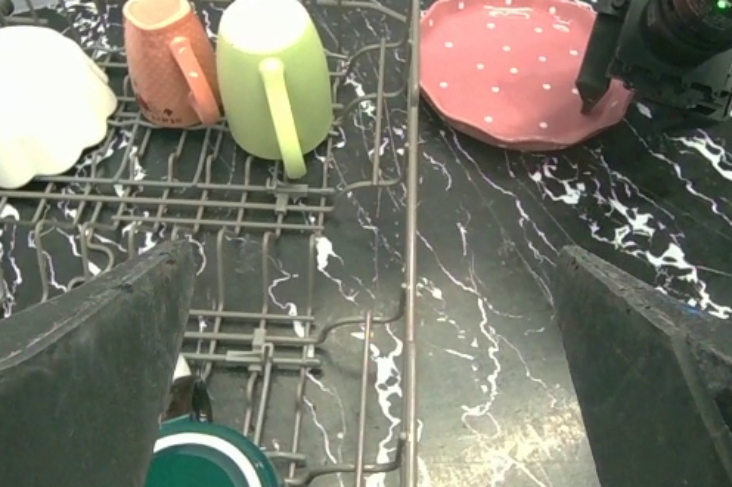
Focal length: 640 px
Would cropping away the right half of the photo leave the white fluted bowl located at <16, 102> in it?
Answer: yes
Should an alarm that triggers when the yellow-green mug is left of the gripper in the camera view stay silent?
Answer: no
